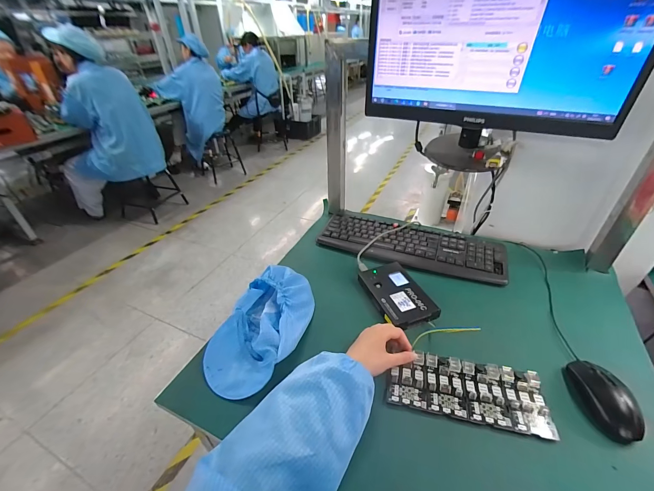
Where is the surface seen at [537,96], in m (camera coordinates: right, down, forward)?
(0.354, -0.249, 0.503)

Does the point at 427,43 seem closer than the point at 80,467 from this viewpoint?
Yes

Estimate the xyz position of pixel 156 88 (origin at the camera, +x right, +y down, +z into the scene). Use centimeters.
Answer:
(-122.9, -113.1, 215.7)

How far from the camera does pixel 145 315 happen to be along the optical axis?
1.51 m

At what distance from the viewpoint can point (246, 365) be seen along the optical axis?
0.49m

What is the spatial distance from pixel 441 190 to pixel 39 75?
233.1 centimetres

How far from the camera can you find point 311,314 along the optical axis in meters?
0.58

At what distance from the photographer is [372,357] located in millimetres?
454

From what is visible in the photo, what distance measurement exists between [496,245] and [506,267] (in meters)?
0.08

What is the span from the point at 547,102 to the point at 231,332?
66.2cm

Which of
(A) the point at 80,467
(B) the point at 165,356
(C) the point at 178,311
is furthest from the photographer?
(C) the point at 178,311

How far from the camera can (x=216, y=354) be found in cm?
50.2

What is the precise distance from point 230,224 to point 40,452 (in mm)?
1298

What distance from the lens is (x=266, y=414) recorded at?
385 millimetres

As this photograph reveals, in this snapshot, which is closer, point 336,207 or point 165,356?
point 336,207

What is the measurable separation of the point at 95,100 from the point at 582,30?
2033 millimetres

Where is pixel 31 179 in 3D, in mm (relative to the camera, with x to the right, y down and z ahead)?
(-1793, -398, 1822)

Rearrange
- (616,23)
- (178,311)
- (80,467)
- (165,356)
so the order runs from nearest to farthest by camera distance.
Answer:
(616,23) → (80,467) → (165,356) → (178,311)

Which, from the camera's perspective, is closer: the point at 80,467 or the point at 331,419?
the point at 331,419

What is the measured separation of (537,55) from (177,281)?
68.58 inches

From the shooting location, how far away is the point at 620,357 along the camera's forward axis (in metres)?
0.49

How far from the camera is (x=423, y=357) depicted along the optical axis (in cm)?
50.4

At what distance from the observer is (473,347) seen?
0.54m
